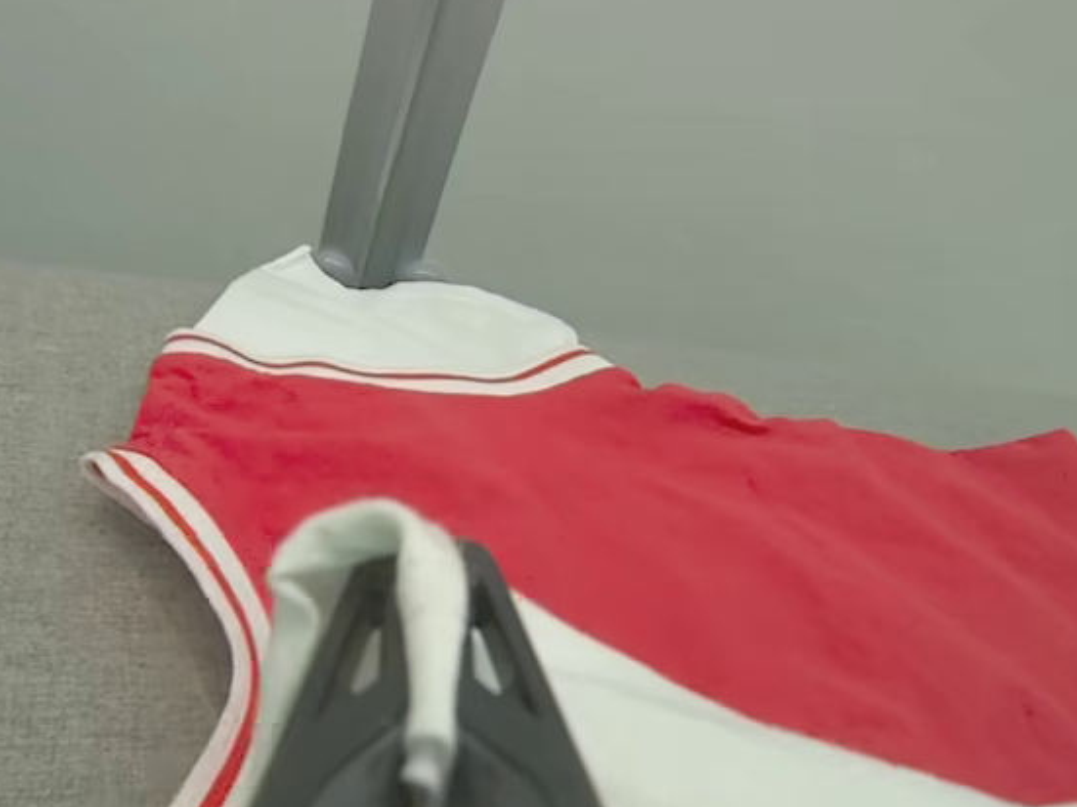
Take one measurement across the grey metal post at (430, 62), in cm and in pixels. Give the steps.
Physical size ~ 7.6 cm
Opposite edges: (362, 44), (479, 75)
Size in pixels = sqrt((479 - 362)**2 + (75 - 44)**2) = 121 px
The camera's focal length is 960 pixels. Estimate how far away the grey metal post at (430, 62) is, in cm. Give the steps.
Distance = focal length * physical size / size in pixels = 960 * 7.6 / 121 = 60.3 cm
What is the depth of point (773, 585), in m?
0.277
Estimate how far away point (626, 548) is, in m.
0.272
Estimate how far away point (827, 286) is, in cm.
77.5
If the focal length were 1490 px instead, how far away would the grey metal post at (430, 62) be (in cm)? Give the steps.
Distance = focal length * physical size / size in pixels = 1490 * 7.6 / 121 = 93.6 cm
